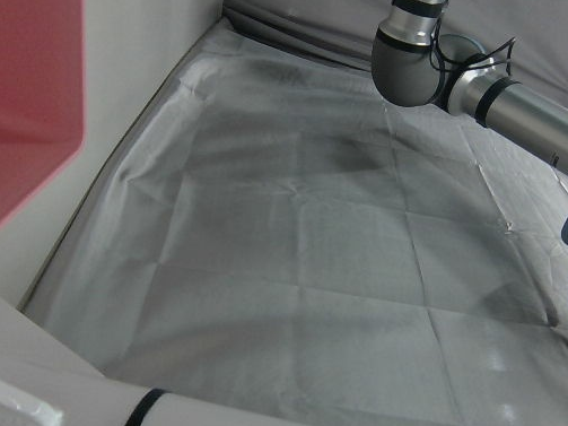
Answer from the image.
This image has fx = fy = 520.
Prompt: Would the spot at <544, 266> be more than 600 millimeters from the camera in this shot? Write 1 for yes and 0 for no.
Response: 1

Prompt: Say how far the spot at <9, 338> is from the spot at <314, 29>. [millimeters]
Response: 1151 millimeters

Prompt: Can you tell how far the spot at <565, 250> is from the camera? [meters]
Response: 0.896 meters

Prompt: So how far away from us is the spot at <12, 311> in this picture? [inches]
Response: 14.2 inches

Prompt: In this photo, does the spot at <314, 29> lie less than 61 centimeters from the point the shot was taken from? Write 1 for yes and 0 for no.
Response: 0

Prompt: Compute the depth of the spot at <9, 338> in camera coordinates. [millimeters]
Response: 340 millimeters

